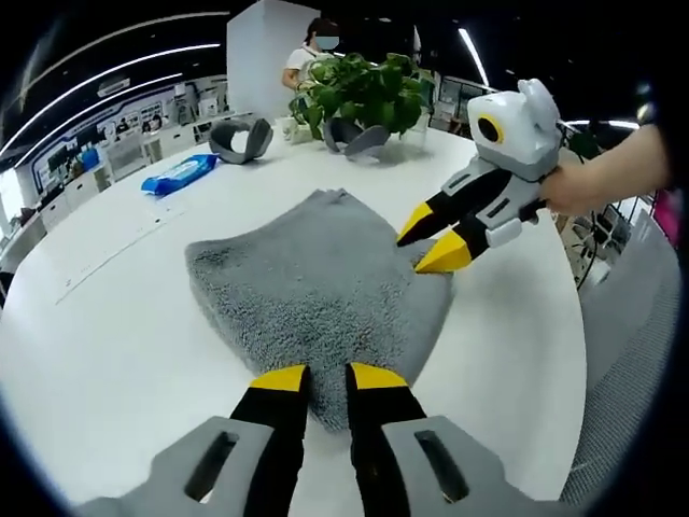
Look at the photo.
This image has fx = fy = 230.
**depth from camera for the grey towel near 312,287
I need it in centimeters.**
15.6 centimetres

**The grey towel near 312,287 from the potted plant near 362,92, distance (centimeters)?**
50.3 centimetres

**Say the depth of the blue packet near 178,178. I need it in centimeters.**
35.5 centimetres

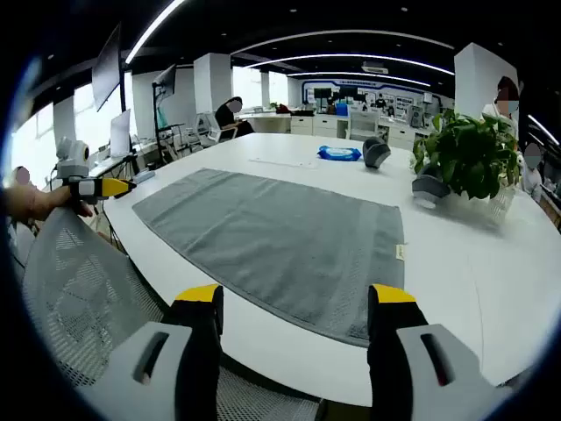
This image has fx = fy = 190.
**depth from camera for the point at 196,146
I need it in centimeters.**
369.2 centimetres

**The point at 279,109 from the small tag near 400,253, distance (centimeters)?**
414.4 centimetres

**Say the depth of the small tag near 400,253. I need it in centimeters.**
27.9 centimetres

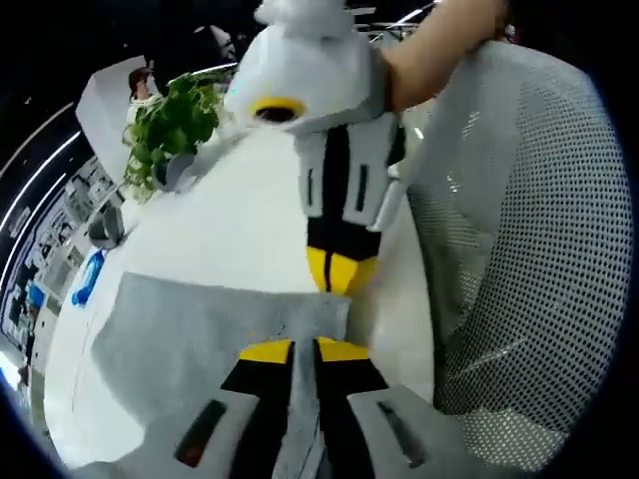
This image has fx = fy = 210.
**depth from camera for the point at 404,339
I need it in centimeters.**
13.0 centimetres

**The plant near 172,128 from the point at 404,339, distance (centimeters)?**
64.3 centimetres

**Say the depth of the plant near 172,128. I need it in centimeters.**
40.9 centimetres

